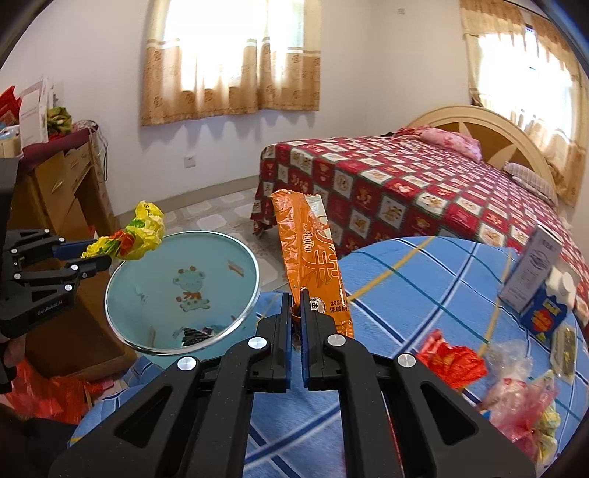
Which one is closer up, the point at <349, 85> or the point at <151, 107>? Reply in plain English.
The point at <151, 107> is nearer the lens.

Order the point at <362, 113> and the point at <279, 130> by distance to the camera: which is closest? Reply in plain English.
The point at <279, 130> sits closer.

Is the point at <446, 232> less than 0.8 m from the camera? Return a boolean.
true

I want to know how far the point at <151, 107> is from the point at <349, 85>. Reply in plain English.
2.02 m or so.

From the camera, how far is the point at <425, 249>? Reply in plain English.
About 0.31 m from the camera.

From where this photo was taken, how far away is the point at <472, 131>? Reply in plain English.
I'd estimate 1.53 m.

Measure the straight-line distance from the point at <362, 113> to the point at <279, 130>. Reply in plain English.
~1.23 m

